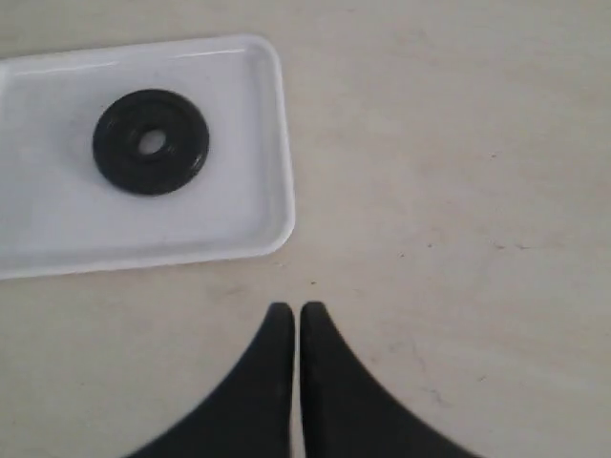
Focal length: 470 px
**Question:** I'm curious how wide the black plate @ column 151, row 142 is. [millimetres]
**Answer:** 91 millimetres

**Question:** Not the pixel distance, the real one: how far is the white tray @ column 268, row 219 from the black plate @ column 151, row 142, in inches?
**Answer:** 4.6 inches

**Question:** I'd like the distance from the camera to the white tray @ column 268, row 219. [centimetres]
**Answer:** 36.1 centimetres

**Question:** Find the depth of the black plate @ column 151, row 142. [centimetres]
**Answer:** 38.4 centimetres

